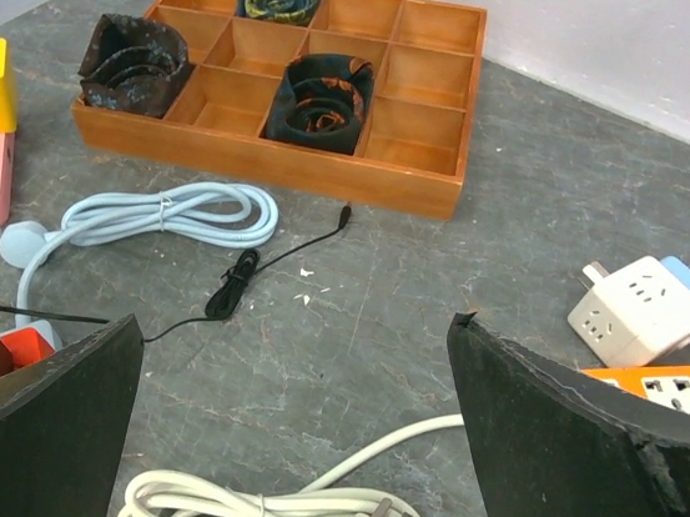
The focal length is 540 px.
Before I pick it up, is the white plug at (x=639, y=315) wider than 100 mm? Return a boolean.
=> false
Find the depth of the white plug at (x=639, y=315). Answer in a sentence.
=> In this image, the depth of the white plug at (x=639, y=315) is roughly 0.349 m.
